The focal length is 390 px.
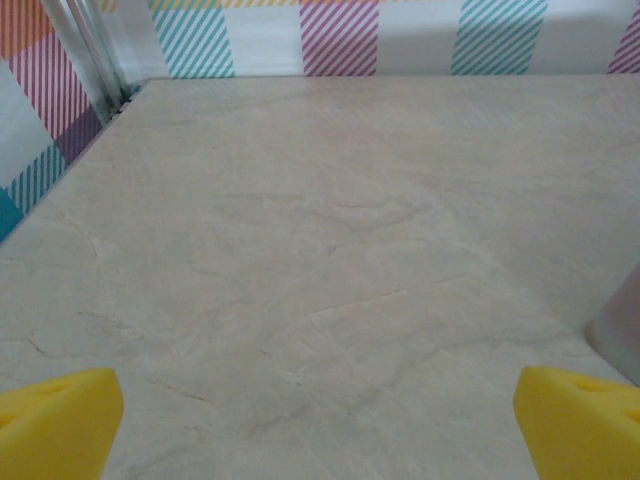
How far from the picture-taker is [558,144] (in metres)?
0.35

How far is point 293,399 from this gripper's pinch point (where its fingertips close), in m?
0.12

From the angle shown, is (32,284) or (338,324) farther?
(32,284)

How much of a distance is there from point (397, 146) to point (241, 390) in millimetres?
254

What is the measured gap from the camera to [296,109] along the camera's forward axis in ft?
1.39

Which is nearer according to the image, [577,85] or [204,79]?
[577,85]

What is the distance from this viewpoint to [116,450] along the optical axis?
0.629 ft

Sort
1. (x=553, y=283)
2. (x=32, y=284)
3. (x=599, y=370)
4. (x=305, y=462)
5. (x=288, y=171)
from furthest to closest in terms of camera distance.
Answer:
1. (x=288, y=171)
2. (x=32, y=284)
3. (x=553, y=283)
4. (x=599, y=370)
5. (x=305, y=462)

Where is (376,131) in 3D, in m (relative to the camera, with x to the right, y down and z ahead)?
(0.061, -0.107, 0.382)

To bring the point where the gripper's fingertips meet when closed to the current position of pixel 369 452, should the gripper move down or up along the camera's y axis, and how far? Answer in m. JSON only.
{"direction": "down", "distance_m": 0.065}

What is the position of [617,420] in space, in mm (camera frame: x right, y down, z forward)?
(51, 30, 66)

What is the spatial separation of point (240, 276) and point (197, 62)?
346 mm

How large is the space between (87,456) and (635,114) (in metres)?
0.49

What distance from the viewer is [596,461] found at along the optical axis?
69mm

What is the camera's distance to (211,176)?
347 mm

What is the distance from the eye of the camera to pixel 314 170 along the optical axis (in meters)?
0.34

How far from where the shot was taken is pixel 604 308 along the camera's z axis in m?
0.21

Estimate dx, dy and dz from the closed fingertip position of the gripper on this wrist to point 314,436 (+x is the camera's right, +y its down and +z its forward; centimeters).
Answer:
(-0.1, 6.1, 9.9)

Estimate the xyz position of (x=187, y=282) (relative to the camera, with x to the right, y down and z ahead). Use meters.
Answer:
(-0.085, 0.028, 0.264)

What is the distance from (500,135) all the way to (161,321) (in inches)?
13.04

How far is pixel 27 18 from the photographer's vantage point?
1.309ft

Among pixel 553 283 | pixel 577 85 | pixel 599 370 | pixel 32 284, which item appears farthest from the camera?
pixel 577 85

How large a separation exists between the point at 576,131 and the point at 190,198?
0.36m

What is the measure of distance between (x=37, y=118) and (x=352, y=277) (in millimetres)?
388

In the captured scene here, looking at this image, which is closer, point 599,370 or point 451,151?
point 599,370

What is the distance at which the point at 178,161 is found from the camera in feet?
1.21

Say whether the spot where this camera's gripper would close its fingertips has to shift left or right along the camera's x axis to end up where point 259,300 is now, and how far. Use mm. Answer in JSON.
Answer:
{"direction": "left", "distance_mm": 36}
